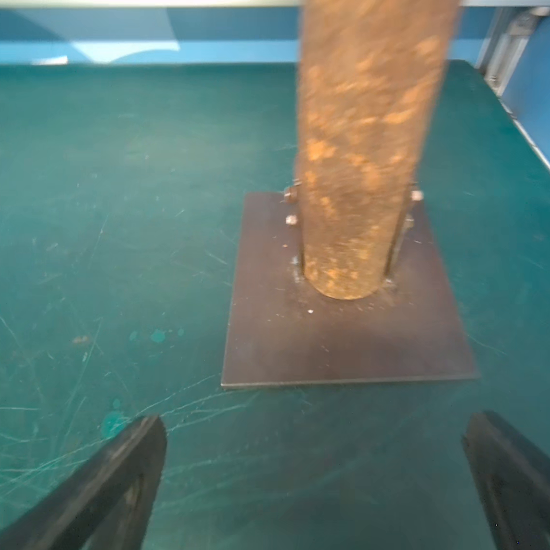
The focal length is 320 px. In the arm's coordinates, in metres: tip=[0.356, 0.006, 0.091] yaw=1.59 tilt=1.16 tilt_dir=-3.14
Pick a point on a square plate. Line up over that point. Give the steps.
Square plate: pixel (346, 340)
Going straight down, the gripper lands at: (314, 480)
Offset right in the image: about 0.019 m
Offset up in the image: about 0.067 m
Image right, in the arm's axes = (cos(yaw), sin(yaw)) = (cos(1.59), sin(1.59)) = (-0.019, 1.000)
Image up, in the arm's axes = (-sin(yaw), cos(yaw)) = (-1.000, -0.019)
Move = offset right * image right + offset up * image up = 0.019 * (-0.019, 1.000) + 0.067 * (-1.000, -0.019) = (-0.067, 0.018) m
Target = tip + move = (0.356, 0.006) + (-0.067, 0.018) = (0.289, 0.024) m
Length of the move = sqrt((-0.067)^2 + 0.018^2) = 0.069 m
Already lined up (within 0.02 m)? 0.069 >= 0.02, so no
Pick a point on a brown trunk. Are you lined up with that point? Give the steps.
Brown trunk: pixel (367, 155)
Going straight down, the gripper lands at: (314, 480)
Offset right in the image: about 0.016 m
Offset up in the image: about 0.084 m
Image right, in the arm's axes = (cos(yaw), sin(yaw)) = (cos(1.59), sin(1.59)) = (-0.019, 1.000)
Image up, in the arm's axes = (-sin(yaw), cos(yaw)) = (-1.000, -0.019)
Move = offset right * image right + offset up * image up = 0.016 * (-0.019, 1.000) + 0.084 * (-1.000, -0.019) = (-0.084, 0.014) m
Target = tip + move = (0.356, 0.006) + (-0.084, 0.014) = (0.272, 0.020) m
Length of the move = sqrt((-0.084)^2 + 0.014^2) = 0.085 m
Lined up (within 0.02 m)? 0.085 >= 0.02, so no
